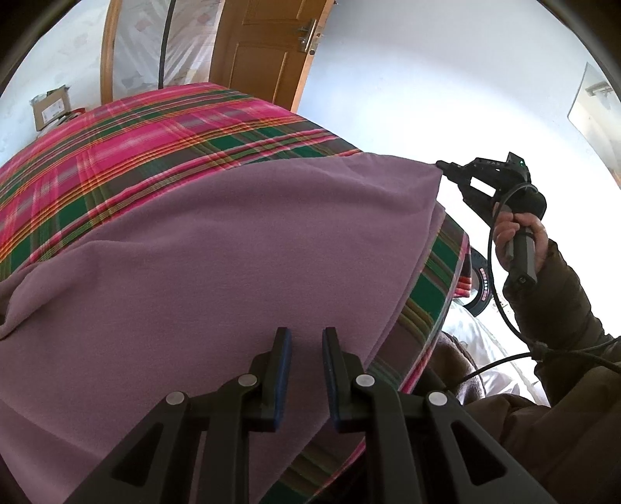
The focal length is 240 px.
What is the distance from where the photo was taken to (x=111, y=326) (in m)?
0.10

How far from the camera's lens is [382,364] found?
148 millimetres

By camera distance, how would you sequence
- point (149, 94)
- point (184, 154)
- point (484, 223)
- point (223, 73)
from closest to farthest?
1. point (184, 154)
2. point (149, 94)
3. point (484, 223)
4. point (223, 73)

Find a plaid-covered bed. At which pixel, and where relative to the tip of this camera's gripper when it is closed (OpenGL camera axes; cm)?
(117, 155), offset (-24.2, 18.1, -7.5)

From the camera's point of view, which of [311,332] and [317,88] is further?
[317,88]

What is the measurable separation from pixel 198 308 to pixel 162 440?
82 millimetres

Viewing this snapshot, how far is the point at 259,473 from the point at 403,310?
0.15 m

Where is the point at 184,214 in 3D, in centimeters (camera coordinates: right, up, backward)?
(-8.6, 3.9, -15.1)

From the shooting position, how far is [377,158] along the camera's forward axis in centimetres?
29.2

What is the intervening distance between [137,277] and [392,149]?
46.94 inches

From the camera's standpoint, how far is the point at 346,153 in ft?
1.07

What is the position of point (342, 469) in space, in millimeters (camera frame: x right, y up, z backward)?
(20, -117, -105)

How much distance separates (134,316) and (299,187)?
15.3cm

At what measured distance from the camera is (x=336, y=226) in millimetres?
187

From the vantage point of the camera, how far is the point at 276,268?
0.494 feet

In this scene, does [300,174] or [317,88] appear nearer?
[300,174]

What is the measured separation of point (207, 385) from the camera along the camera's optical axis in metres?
0.10

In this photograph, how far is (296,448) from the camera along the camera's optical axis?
0.321 feet
